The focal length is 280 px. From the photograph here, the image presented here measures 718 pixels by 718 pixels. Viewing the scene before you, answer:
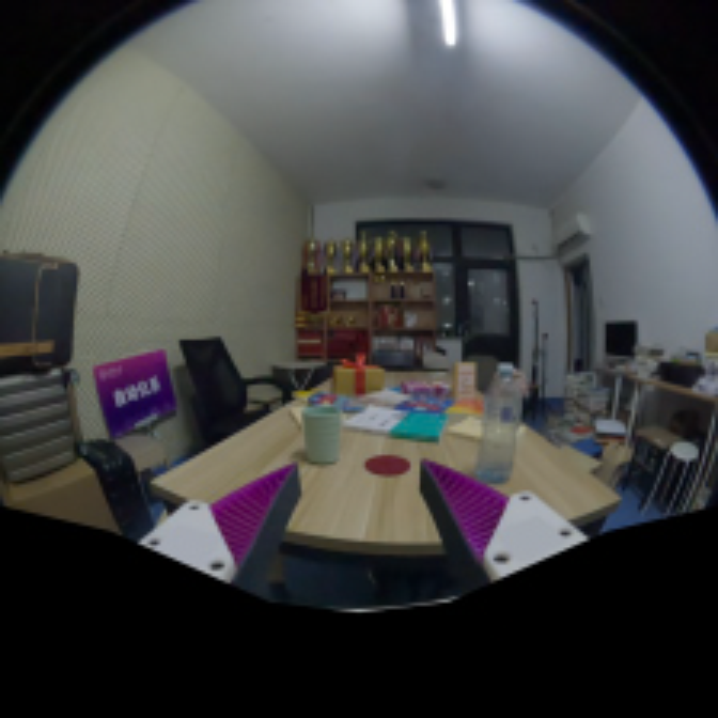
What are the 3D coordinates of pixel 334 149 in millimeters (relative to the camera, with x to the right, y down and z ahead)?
(-275, -2222, 2360)

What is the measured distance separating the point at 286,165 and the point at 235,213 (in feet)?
3.594

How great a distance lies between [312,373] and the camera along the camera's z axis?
10.144ft

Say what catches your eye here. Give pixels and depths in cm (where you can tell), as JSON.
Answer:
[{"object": "clear plastic bottle", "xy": [501, 421]}, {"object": "dark red coaster", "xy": [389, 466], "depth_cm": 52.8}, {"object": "pale green cup", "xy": [322, 431], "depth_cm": 52.5}, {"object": "wooden worktop", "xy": [354, 508], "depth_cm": 38.5}]

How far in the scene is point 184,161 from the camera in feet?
4.291

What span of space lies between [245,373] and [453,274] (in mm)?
2943

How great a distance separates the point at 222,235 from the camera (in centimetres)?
201.5

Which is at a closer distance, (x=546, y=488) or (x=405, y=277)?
(x=546, y=488)

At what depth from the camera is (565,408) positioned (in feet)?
6.949

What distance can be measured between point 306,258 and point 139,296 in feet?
9.086

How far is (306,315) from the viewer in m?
3.771

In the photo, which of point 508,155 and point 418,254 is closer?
point 508,155

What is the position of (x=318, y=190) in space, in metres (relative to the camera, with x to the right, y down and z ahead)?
(-0.584, -2.325, 3.381)

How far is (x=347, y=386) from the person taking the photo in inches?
45.25

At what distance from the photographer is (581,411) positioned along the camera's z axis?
1.852 metres

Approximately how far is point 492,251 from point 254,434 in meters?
3.938

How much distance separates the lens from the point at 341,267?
3.729m

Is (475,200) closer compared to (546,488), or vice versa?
(546,488)
